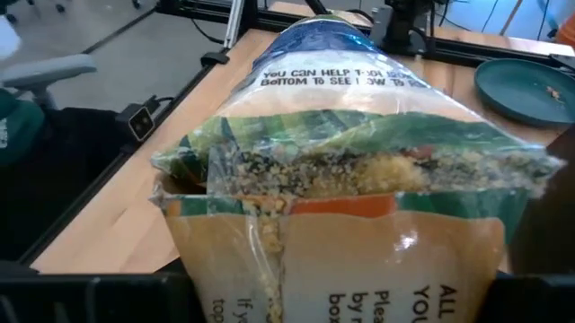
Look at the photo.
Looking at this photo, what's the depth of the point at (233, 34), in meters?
0.675 m.

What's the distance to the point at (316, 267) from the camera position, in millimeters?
54 mm.

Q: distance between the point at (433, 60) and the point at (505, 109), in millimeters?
199 mm.

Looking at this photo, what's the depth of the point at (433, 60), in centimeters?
64.4 cm.

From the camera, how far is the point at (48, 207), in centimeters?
62.1 cm.

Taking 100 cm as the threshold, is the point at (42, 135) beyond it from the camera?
No.

